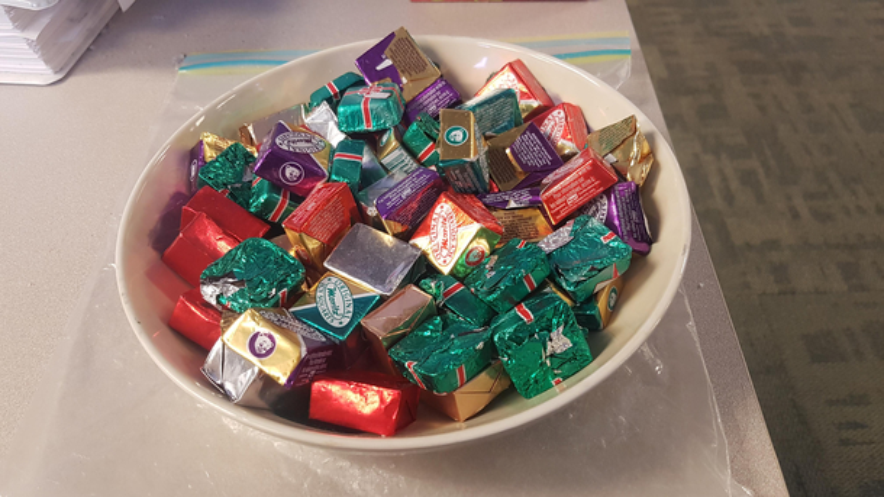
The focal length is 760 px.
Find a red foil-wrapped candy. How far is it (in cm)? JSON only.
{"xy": [364, 400], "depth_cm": 23.2}
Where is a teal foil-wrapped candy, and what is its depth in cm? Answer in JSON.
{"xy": [444, 354], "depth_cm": 23.4}
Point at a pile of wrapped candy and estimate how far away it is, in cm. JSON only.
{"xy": [406, 245], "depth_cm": 26.3}
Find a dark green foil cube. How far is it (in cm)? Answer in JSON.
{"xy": [541, 344], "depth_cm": 23.2}
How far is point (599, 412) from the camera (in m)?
0.271
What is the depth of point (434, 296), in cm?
25.4
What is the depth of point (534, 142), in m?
0.287
